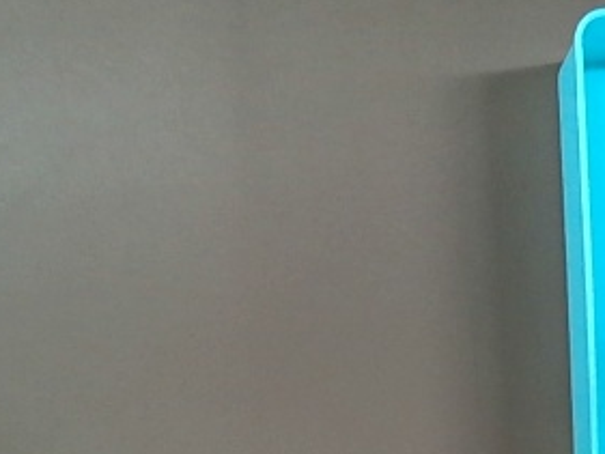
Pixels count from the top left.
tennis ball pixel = Tennis ball not visible.
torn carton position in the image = Torn carton not visible.
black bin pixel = Not in frame.
